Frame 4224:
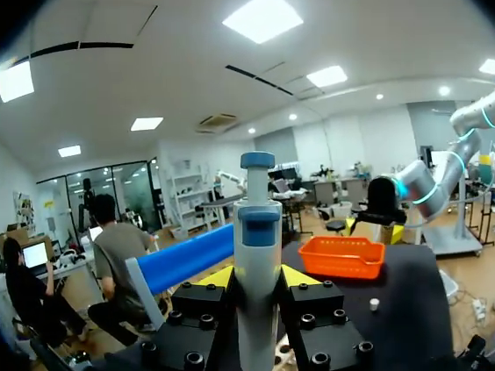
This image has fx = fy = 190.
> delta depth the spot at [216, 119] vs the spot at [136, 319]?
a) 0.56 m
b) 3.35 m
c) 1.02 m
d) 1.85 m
b)
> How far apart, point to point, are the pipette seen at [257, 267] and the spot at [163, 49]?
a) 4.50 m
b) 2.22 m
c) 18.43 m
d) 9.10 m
b)
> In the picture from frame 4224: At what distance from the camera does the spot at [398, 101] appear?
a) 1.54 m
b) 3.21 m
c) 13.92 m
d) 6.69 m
b)
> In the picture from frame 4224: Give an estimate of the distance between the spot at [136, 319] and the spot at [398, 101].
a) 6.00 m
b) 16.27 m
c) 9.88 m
a)
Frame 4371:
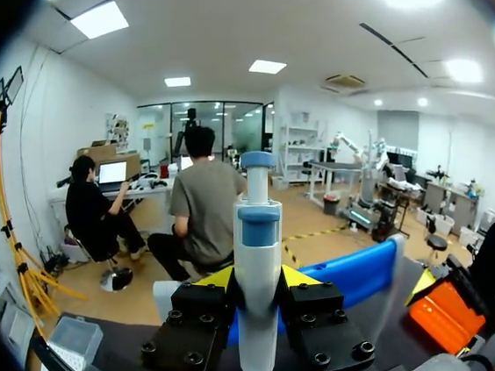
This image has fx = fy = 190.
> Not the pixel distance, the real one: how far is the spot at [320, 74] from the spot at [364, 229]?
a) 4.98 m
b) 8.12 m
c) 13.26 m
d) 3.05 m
d)
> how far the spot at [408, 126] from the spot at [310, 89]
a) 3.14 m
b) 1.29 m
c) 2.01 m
a)
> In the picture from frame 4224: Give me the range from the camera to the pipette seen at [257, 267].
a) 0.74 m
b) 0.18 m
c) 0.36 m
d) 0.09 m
d)
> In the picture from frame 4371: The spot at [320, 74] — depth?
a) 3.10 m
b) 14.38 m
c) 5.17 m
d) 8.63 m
a)
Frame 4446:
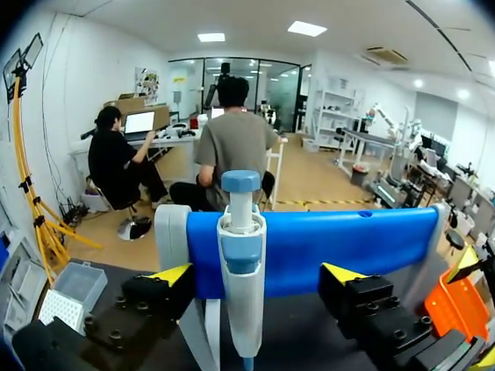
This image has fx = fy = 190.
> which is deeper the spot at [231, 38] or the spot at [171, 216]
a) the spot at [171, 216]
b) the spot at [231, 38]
b)
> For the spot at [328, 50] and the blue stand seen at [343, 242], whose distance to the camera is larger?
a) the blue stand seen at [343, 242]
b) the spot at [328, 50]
b)
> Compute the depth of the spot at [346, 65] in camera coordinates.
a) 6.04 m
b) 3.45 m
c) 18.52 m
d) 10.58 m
b)
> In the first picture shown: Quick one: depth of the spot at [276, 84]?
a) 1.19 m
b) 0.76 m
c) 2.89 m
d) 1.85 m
c)
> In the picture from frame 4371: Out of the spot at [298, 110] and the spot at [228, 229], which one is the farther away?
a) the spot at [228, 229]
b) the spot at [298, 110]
b)
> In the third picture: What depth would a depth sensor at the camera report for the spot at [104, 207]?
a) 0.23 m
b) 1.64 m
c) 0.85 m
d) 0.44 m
b)
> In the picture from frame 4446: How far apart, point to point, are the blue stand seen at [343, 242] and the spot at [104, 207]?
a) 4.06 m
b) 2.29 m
b)
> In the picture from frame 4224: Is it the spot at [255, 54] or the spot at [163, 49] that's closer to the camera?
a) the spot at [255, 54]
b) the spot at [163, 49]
b)
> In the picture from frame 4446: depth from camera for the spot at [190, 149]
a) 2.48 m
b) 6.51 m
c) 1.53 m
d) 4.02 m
c)
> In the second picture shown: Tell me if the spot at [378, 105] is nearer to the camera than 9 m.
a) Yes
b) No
a)
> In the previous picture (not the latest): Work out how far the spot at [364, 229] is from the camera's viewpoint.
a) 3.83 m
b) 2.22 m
b)
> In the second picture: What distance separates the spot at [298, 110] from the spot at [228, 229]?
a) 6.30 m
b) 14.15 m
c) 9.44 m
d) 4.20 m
d)
